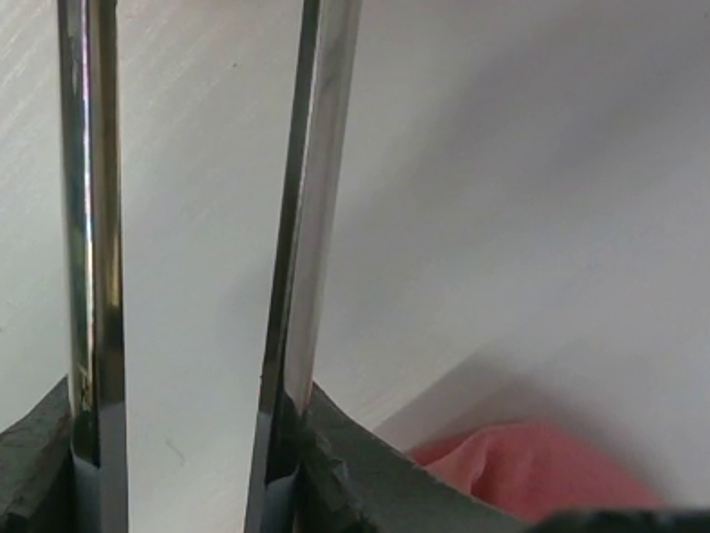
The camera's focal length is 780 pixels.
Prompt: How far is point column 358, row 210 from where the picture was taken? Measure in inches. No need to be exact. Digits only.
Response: 8

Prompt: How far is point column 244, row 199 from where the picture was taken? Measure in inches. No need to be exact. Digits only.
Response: 8

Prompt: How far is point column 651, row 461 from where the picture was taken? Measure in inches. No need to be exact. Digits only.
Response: 10

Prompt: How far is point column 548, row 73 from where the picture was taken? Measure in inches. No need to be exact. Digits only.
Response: 8

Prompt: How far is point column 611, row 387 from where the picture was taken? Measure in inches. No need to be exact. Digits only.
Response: 9

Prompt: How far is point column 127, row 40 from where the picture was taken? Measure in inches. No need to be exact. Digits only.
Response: 7

